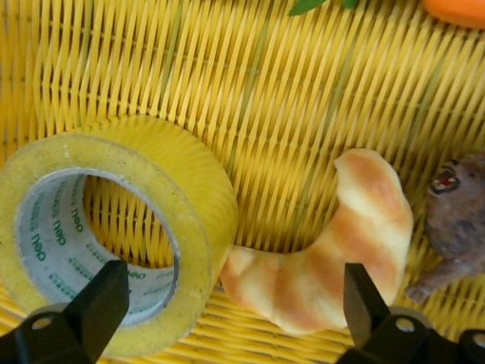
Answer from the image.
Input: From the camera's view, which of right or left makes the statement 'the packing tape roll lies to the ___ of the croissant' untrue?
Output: right
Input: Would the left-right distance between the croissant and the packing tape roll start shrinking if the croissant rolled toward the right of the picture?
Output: no
